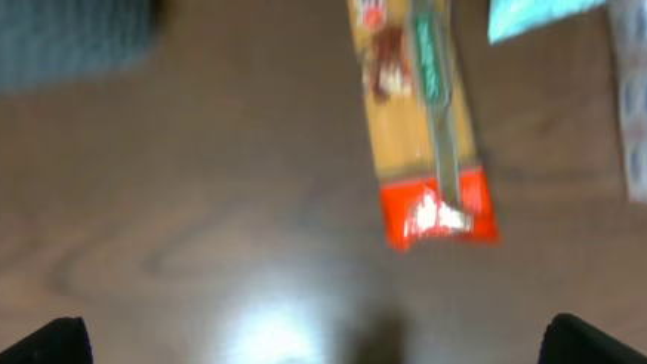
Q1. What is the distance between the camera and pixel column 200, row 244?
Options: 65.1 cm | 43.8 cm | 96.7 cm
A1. 43.8 cm

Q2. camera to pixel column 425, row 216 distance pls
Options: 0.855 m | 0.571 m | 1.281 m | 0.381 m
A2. 0.381 m

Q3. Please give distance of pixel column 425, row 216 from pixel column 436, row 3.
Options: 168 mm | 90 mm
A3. 168 mm

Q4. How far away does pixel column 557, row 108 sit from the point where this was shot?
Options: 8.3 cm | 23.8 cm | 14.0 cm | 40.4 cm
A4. 40.4 cm

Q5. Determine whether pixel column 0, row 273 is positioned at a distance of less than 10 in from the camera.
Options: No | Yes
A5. No

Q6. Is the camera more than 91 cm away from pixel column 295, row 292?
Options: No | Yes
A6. No

